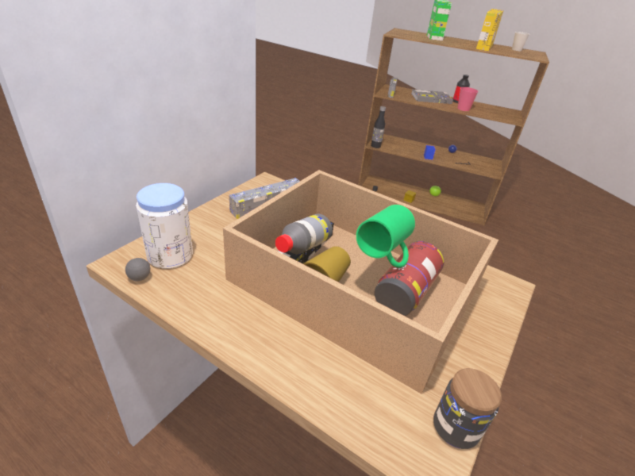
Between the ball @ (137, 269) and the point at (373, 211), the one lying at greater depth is the point at (373, 211).
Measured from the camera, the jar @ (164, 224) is 724 millimeters away.
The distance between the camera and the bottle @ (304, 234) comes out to 739 millimeters.
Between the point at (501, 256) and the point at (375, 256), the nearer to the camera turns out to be the point at (375, 256).
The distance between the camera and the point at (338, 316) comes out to 642 millimeters.
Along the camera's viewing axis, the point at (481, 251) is 773 millimeters out.
